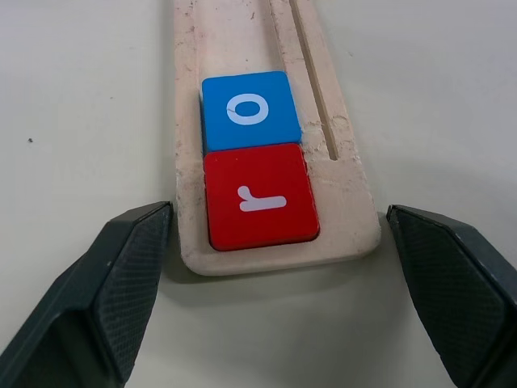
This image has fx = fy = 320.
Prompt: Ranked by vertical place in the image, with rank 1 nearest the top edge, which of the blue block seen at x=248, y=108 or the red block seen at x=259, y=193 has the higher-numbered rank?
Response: the red block

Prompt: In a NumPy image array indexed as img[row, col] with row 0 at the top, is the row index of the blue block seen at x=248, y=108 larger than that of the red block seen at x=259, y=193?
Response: no

